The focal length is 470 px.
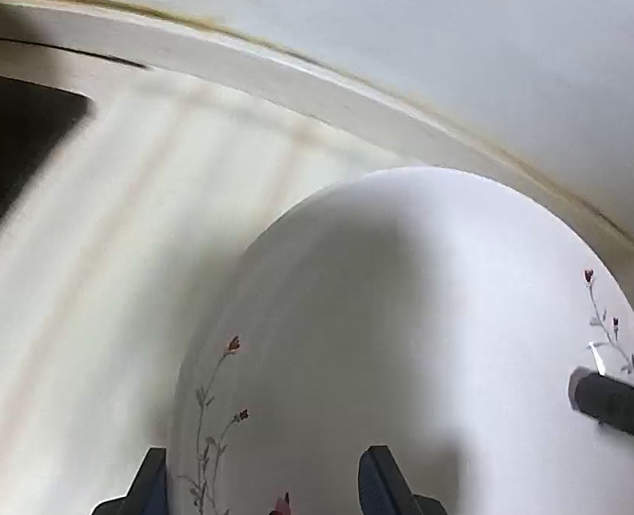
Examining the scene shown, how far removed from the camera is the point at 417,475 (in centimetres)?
15.1

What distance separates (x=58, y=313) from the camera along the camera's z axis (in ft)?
0.82

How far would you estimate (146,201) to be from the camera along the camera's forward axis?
0.31 m

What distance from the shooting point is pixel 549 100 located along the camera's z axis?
304mm

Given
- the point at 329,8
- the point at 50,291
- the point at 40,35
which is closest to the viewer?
the point at 50,291

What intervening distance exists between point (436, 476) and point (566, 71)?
28.1cm

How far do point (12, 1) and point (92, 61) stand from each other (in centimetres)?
10.2

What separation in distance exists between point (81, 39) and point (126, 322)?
25.6cm

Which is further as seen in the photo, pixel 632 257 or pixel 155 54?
pixel 632 257

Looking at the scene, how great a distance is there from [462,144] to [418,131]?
37 millimetres

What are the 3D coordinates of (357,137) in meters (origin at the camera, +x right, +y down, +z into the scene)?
(0.035, -0.100, 0.381)

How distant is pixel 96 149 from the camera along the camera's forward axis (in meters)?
0.32

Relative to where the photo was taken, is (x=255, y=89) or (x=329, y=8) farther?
(x=255, y=89)

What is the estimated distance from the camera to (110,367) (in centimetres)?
24.6

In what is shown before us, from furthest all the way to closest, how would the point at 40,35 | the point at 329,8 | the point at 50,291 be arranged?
the point at 40,35, the point at 329,8, the point at 50,291

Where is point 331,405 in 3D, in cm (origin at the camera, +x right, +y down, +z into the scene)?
(0.5, 4.8, 14.9)

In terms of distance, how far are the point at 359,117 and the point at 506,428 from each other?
0.880ft

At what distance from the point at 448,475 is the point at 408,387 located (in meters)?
0.04

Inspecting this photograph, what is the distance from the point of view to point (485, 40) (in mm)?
285

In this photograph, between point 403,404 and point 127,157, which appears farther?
point 127,157

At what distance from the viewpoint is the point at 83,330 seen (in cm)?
25.1

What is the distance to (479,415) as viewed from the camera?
0.550 ft

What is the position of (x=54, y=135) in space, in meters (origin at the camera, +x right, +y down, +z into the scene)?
(-0.197, -0.102, 0.313)
